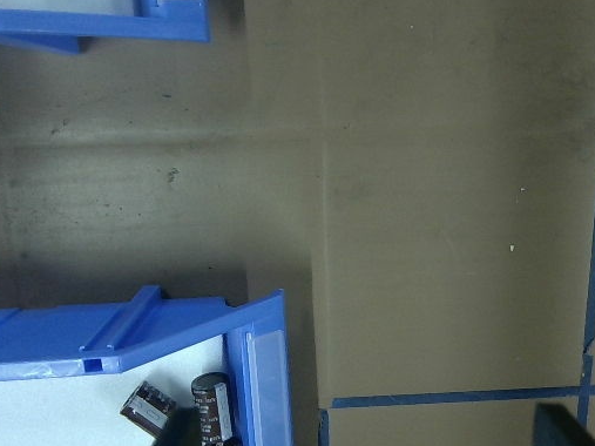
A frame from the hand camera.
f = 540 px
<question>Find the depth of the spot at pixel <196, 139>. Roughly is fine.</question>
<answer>Estimated at 43 cm.</answer>
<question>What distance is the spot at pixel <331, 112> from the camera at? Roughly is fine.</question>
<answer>I'd say 43 cm.</answer>
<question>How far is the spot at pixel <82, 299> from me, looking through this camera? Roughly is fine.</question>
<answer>The spot at pixel <82, 299> sits about 46 cm away.</answer>
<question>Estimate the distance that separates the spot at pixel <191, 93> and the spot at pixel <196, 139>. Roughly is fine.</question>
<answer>It comes to 4 cm.</answer>
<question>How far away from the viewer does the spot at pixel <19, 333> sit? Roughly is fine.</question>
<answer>That's 39 cm.</answer>
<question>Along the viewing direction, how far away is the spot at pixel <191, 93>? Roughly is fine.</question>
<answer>About 43 cm from the camera.</answer>
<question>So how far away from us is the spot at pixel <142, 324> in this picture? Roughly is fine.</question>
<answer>Roughly 39 cm from the viewpoint.</answer>
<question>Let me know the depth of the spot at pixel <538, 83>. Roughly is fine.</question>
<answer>Depth: 42 cm.</answer>
